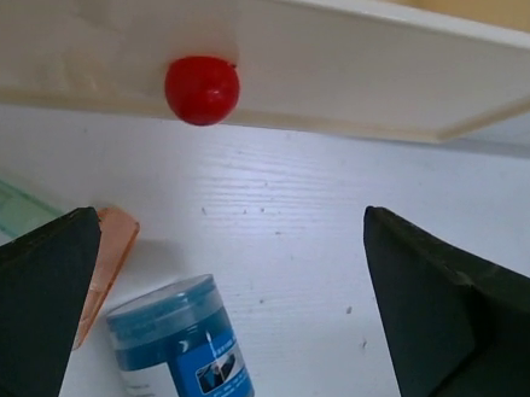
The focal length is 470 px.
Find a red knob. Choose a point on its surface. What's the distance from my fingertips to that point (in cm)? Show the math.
Where the fingertips would meet: at (227, 217), depth ≈ 14.9 cm
Red knob: at (203, 89), depth ≈ 11.3 cm
Forward = object depth - fingertip depth = 11.3 - 14.9 = -3.6 cm
Right of the fingertips ≈ -0.4 cm
Down from the fingertips ≈ -3.4 cm
Straight-line distance = √(forward² + right² + down²) = √((-3.6)² + (-0.4)² + (-3.4)²) = 5.0 cm
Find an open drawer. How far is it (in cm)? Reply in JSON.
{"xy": [339, 75], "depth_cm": 12.8}
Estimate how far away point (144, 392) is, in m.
0.234
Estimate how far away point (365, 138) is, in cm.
38.7
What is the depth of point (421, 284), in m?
0.099
